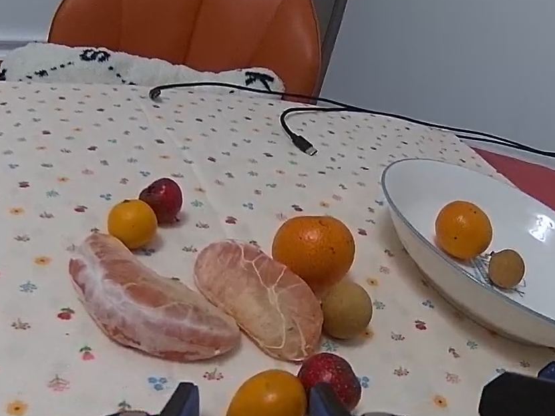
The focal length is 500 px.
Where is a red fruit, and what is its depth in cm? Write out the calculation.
Location: (160, 196)
Endpoints: (151, 183), (177, 214)
Size in the image = sqrt((177 - 151)^2 + (214 - 183)^2) = 40 px
Real size: about 2.3 cm
Depth = focal length * real size / size in the image = 500 * 2.3 / 40 = 28.8 cm
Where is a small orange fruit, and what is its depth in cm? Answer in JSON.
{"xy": [464, 230], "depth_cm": 30.0}
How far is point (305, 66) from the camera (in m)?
0.771
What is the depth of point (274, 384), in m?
0.171
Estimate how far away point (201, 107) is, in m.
0.460
